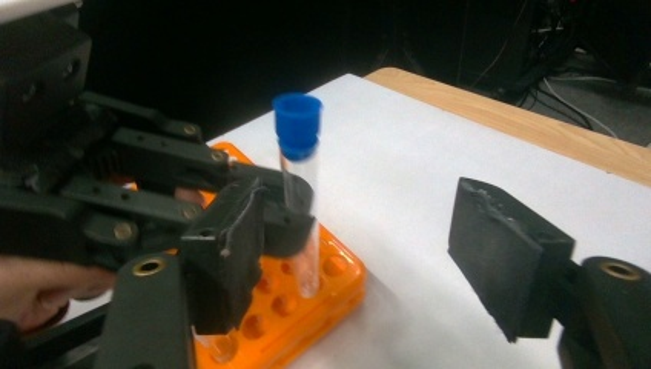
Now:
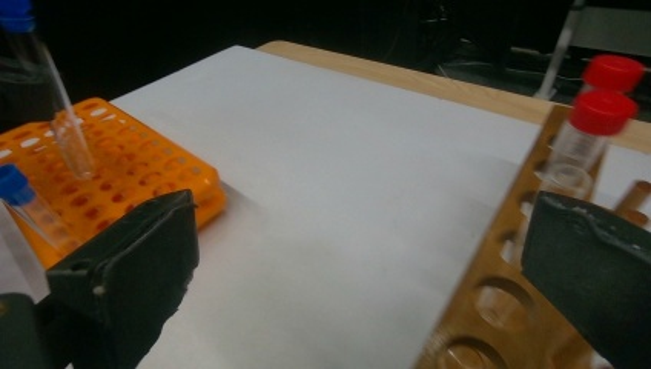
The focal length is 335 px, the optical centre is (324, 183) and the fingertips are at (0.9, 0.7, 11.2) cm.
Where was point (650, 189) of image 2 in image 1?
out of view
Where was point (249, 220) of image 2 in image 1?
[384, 311]
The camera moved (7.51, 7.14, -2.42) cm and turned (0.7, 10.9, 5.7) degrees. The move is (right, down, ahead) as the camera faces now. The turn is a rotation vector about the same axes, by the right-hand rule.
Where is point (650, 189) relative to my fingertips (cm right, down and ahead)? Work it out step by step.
Same point in image 1: out of view, so can't triangulate
Estimated depth ~ 18.1 cm
Right of the camera = (x - centre x) * depth / focal length = (650 - 324) * 18.1 / 335 = 17.6 cm
Down from the camera = (y - centre y) * depth / focal length = (189 - 183) * 18.1 / 335 = 0.3 cm
Offset = (right, down, depth) - fingertips = (17.6, 0.3, 18.1) - (0.9, 0.7, 11.2) = (16.7, -0.4, 6.9) cm
Between the fingers? no
